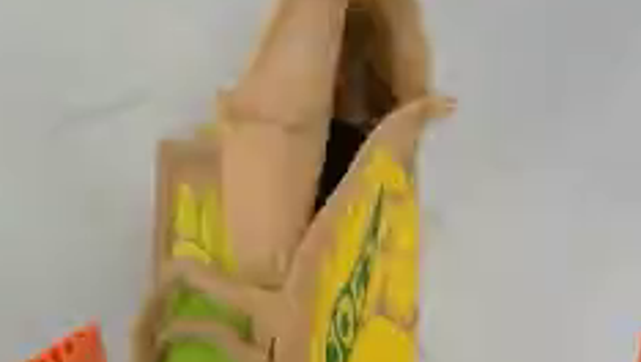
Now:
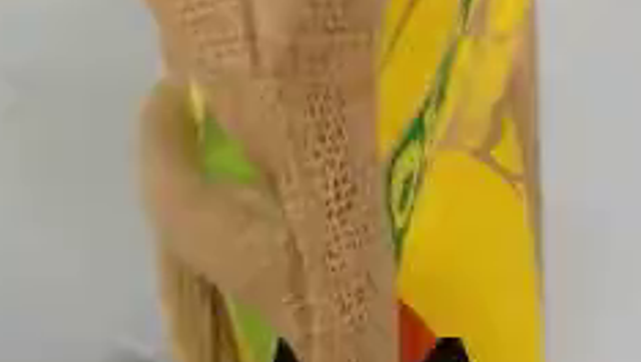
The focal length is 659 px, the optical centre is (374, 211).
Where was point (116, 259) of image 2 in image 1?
out of view
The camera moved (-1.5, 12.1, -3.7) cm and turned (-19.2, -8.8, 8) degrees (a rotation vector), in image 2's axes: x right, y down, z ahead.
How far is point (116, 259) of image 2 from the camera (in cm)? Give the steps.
Match in image 1: out of view, so can't triangulate
Estimated depth ≈ 71.3 cm
